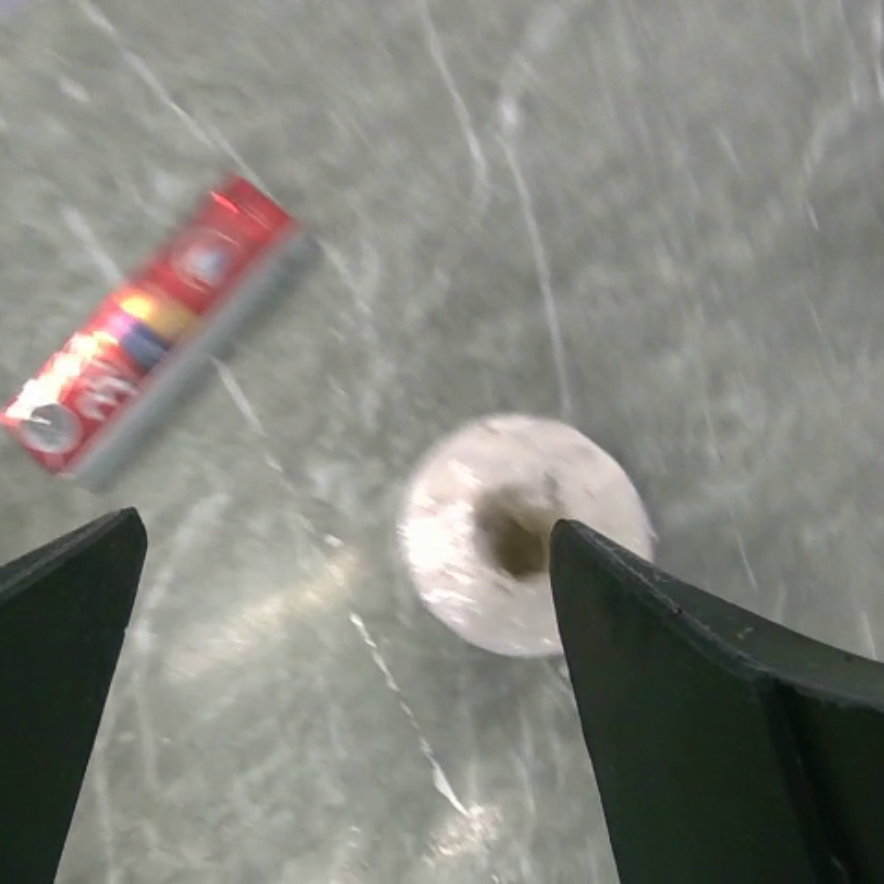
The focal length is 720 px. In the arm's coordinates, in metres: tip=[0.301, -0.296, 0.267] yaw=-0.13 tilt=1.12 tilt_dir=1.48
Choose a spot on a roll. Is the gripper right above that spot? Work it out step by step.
Roll: pixel (520, 535)
Going straight down, the gripper lands at: (406, 588)
Offset right in the image ≈ 0.051 m
Offset up in the image ≈ 0.017 m
Image right, in the arm's axes = (cos(yaw), sin(yaw)) = (cos(-0.13), sin(-0.13)) = (0.992, -0.130)
Image up, in the arm's axes = (-sin(yaw), cos(yaw)) = (0.130, 0.992)
Move = offset right × image right + offset up × image up = 0.051 × (0.992, -0.130) + 0.017 × (0.130, 0.992) = (0.053, 0.010) m
New position = tip + move = (0.301, -0.296) + (0.053, 0.010) = (0.354, -0.286) m
Length of the move = √(0.053² + 0.010²) = 0.054 m
Lined up (within 0.02 m)? 0.054 ≥ 0.02, so no
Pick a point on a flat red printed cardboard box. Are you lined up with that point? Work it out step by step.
Flat red printed cardboard box: pixel (153, 330)
Going straight down, the gripper lands at: (406, 588)
Offset right in the image ≈ -0.139 m
Offset up in the image ≈ 0.139 m
Image right, in the arm's axes = (cos(yaw), sin(yaw)) = (cos(-0.13), sin(-0.13)) = (0.992, -0.130)
Image up, in the arm's axes = (-sin(yaw), cos(yaw)) = (0.130, 0.992)
Move = offset right × image right + offset up × image up = -0.139 × (0.992, -0.130) + 0.139 × (0.130, 0.992) = (-0.120, 0.156) m
New position = tip + move = (0.301, -0.296) + (-0.120, 0.156) = (0.181, -0.140) m
Length of the move = √((-0.120)² + 0.156²) = 0.197 m
Lined up (within 0.02 m)? 0.197 ≥ 0.02, so no
